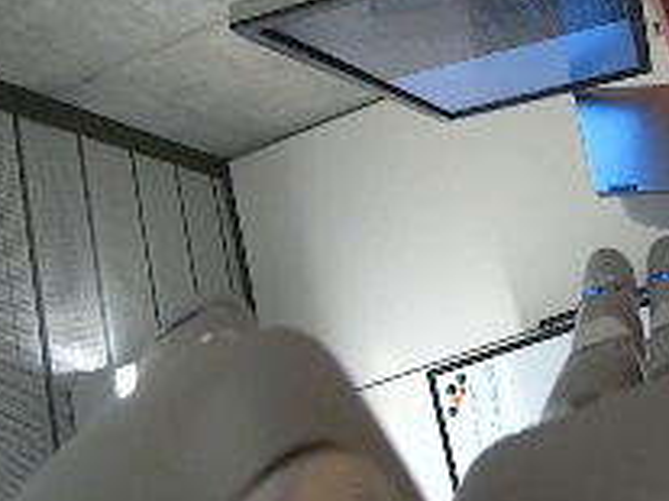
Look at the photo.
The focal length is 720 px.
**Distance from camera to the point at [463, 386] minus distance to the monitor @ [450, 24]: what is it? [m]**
Close to 1.41 m.

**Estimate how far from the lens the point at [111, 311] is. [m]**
About 2.16 m.

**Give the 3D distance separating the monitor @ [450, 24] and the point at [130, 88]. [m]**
Close to 1.65 m.

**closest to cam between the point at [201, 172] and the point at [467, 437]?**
The nearer one is the point at [467, 437].

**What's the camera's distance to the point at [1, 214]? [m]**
The point at [1, 214] sits about 1.97 m away.

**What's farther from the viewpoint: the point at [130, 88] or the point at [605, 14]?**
The point at [130, 88].

